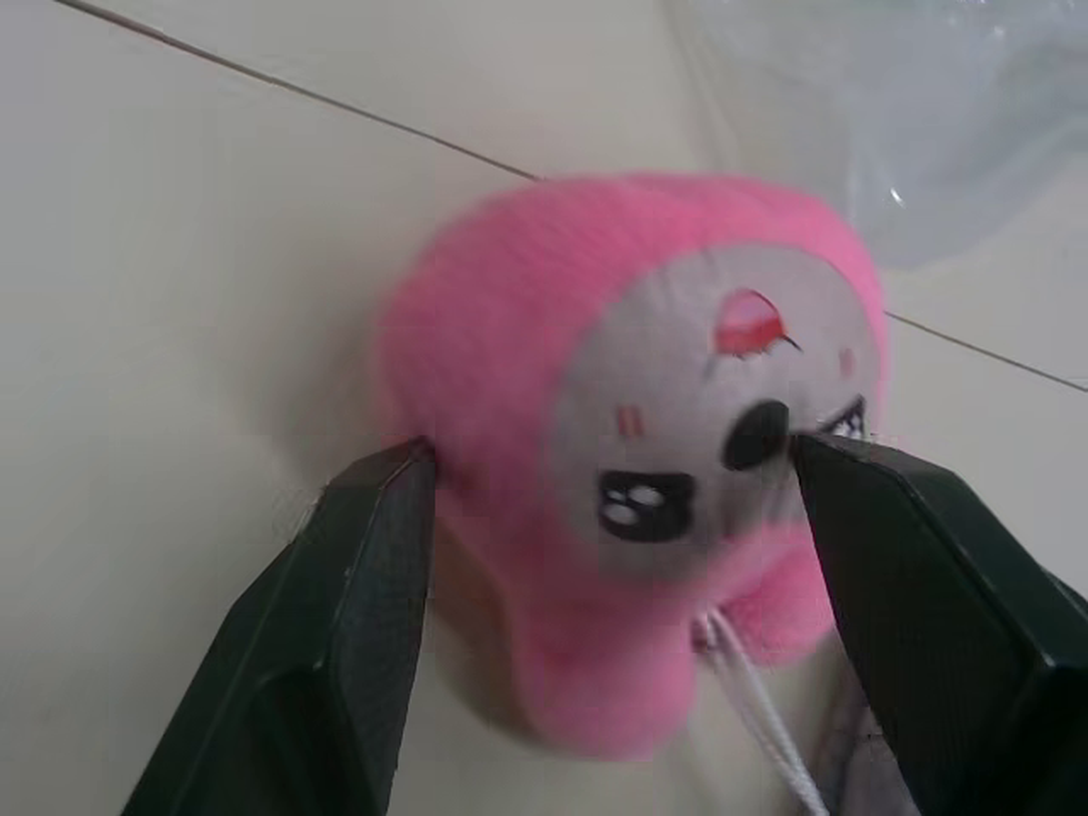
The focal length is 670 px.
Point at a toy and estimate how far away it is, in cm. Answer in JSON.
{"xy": [655, 444], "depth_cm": 8.9}
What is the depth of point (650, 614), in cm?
10.0
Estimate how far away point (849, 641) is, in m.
0.085
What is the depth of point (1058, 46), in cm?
18.5
